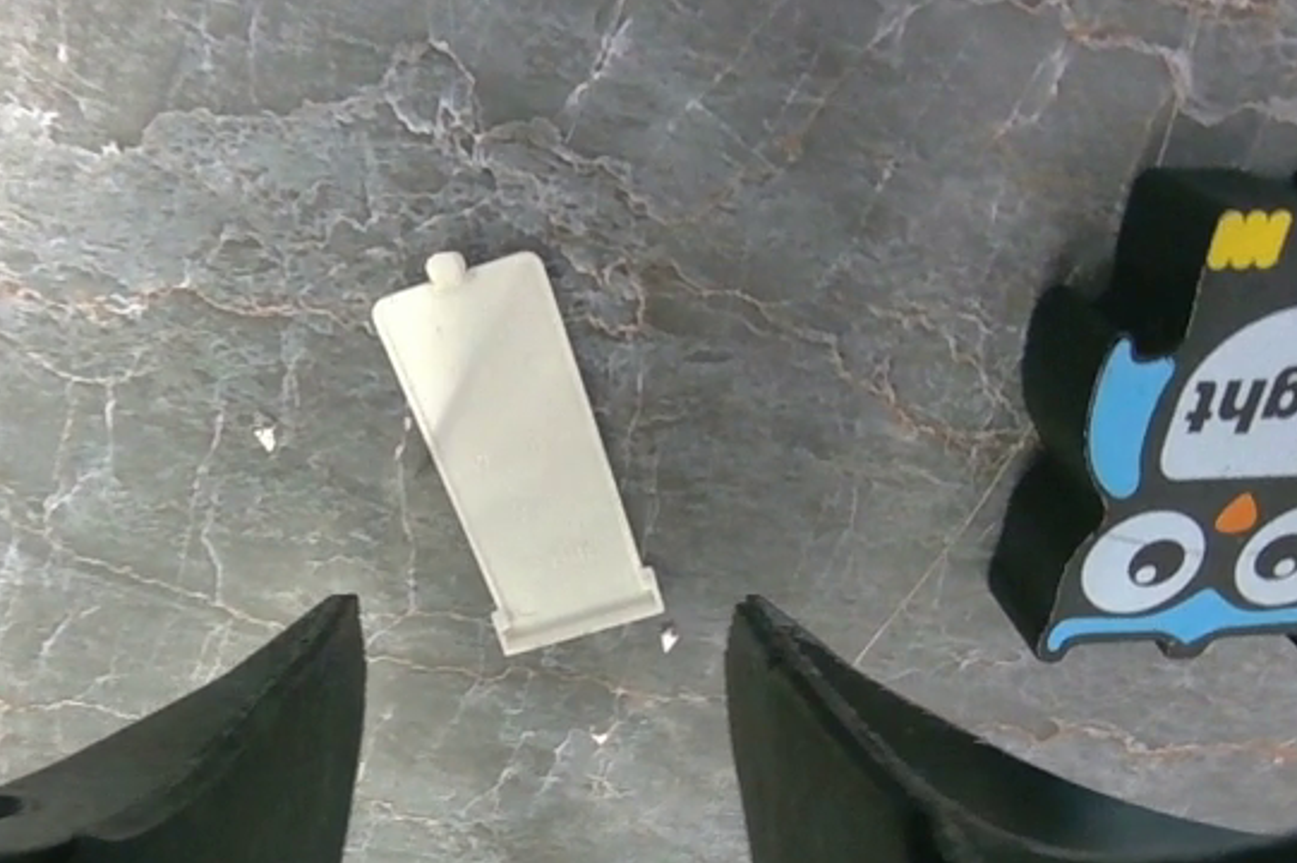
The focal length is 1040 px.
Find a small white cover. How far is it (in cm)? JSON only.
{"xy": [473, 332], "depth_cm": 14.2}
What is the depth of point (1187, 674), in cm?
18.3
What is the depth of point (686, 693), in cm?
17.9
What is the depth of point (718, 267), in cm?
13.9
